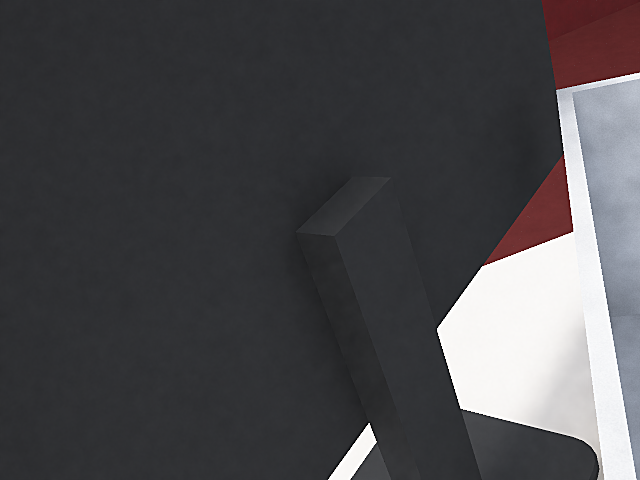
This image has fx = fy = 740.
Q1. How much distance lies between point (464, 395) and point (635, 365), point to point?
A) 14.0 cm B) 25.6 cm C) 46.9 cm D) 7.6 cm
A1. A

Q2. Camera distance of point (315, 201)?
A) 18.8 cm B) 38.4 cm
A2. B

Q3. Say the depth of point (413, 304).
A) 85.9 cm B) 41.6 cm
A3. B

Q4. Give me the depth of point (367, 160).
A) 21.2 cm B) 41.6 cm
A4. B

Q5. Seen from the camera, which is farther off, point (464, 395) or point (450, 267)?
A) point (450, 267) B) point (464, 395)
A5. B

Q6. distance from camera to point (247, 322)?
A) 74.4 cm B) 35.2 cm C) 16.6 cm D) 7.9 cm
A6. B

